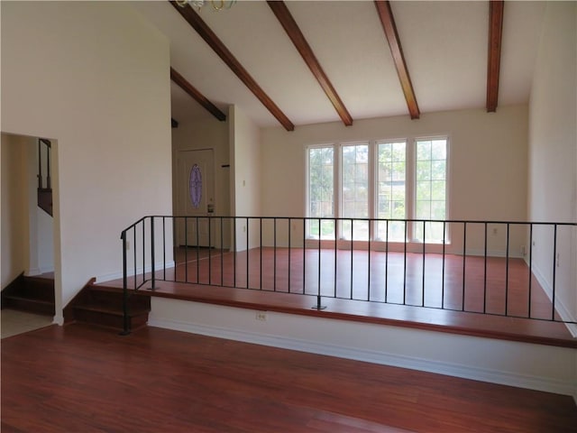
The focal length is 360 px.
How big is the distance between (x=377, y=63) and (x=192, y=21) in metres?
2.49

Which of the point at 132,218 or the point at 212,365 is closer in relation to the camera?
the point at 212,365

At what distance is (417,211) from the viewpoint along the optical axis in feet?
20.5

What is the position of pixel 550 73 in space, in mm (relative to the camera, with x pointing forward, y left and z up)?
(3570, -2632, 1436)

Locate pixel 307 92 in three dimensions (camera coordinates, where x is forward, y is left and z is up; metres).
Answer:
(5.82, -0.32, 2.03)

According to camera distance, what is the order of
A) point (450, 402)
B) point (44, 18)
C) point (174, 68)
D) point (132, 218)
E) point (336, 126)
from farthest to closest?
point (336, 126)
point (174, 68)
point (132, 218)
point (44, 18)
point (450, 402)

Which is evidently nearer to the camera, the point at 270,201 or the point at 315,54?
the point at 315,54

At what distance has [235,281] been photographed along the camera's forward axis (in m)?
3.99

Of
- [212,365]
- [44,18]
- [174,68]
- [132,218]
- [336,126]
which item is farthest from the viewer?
[336,126]

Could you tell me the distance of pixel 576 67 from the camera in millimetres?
2545

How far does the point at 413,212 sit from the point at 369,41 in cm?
299

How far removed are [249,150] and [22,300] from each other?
14.1 ft

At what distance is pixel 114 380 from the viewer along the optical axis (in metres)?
2.48

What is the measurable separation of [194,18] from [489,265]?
5086 mm

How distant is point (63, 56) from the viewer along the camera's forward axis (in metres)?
3.55

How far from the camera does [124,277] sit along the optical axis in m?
3.37

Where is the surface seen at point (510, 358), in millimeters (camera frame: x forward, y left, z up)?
(2379, -1488, -951)

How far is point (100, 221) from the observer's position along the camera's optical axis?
3.97 m

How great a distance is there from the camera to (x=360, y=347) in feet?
9.11

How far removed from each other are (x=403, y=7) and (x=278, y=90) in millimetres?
2419

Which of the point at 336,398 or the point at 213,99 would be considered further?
the point at 213,99

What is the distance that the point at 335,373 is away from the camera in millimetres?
2559

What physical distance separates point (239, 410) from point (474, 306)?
2.11 m
